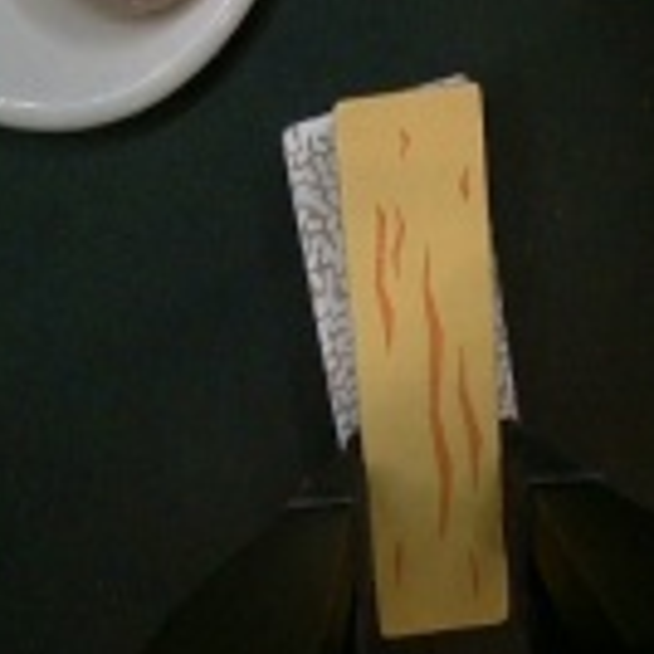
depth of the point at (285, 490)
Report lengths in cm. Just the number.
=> 18.7
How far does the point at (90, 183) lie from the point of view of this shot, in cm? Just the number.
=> 17.8
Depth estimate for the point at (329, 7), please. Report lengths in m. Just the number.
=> 0.176
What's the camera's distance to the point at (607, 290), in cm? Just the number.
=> 18.6
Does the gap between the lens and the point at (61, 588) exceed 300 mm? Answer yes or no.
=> No
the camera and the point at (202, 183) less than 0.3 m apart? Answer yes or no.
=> Yes
